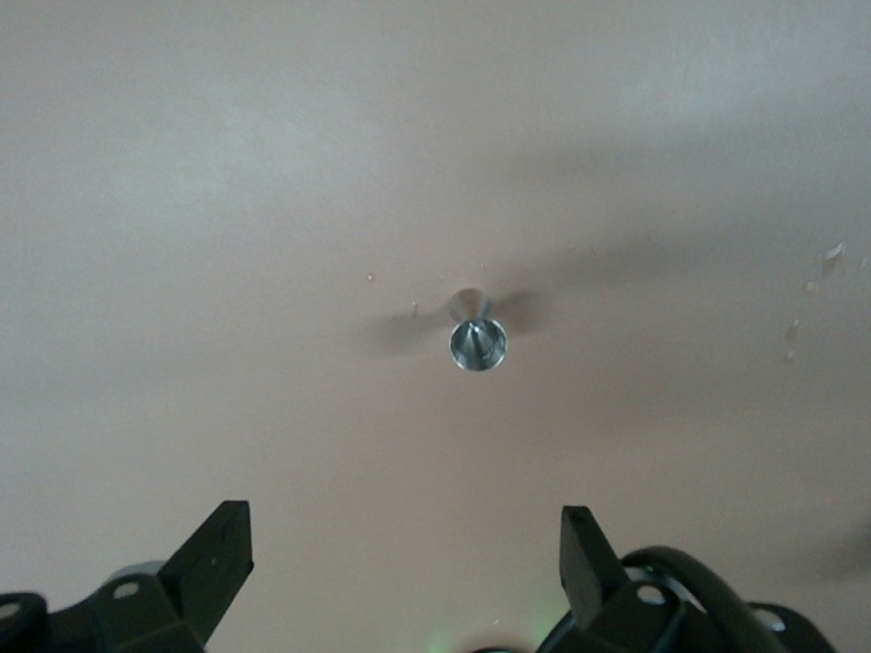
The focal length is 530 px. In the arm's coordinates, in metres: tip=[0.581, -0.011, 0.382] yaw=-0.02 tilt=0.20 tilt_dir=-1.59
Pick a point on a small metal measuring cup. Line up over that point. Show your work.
Small metal measuring cup: pixel (477, 342)
Going straight down, the gripper lands at: (428, 285)
Error right in the image ~ 0.043 m
Error up in the image ~ -0.028 m
Image right, in the arm's axes = (cos(yaw), sin(yaw)) = (cos(-0.02), sin(-0.02)) = (1.000, -0.020)
Image up, in the arm's axes = (-sin(yaw), cos(yaw)) = (0.020, 1.000)
Move = error right * image right + error up * image up = 0.043 * (1.000, -0.020) + (-0.028) * (0.020, 1.000) = (0.042, -0.029) m
Target = tip + move = (0.581, -0.011) + (0.042, -0.029) = (0.623, -0.040) m
Length of the move = sqrt(0.042**2 + (-0.029)**2) = 0.051 m
Lined up before the move (within 0.02 m)? 0.051 >= 0.02, so no
